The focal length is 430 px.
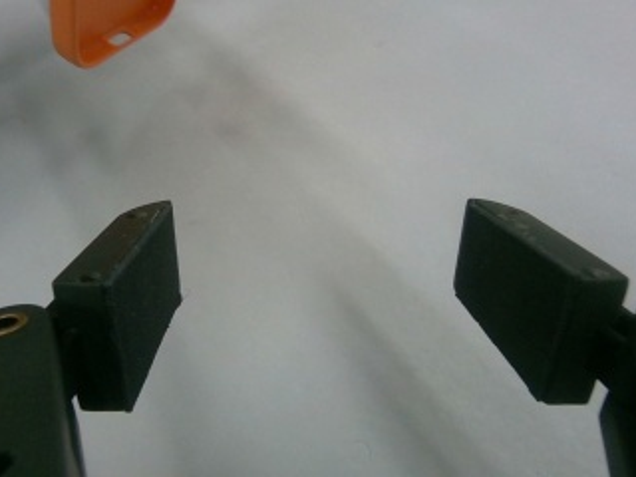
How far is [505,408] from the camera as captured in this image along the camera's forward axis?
0.14m

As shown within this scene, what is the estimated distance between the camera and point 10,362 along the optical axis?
5.8cm

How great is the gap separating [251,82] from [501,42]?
0.448 ft

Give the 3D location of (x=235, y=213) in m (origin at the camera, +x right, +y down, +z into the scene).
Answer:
(-0.039, -0.012, 0.203)

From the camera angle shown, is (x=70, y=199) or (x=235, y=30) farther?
(x=235, y=30)

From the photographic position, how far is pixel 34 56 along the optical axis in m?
0.31

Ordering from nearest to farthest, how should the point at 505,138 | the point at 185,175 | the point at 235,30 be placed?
the point at 505,138 < the point at 185,175 < the point at 235,30

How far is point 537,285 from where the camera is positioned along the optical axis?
0.08 meters

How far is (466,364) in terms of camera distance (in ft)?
0.50

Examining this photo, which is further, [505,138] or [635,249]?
[505,138]

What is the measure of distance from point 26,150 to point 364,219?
8.50 inches

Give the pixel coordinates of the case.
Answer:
(110, 30)

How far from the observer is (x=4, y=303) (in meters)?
0.20

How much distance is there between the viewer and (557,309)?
0.08m

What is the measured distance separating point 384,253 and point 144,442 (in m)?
0.12

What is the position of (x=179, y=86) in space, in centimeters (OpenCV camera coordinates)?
(-8.5, -9.3, 26.0)

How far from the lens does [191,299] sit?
0.18m

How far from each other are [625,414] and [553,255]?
0.03 metres
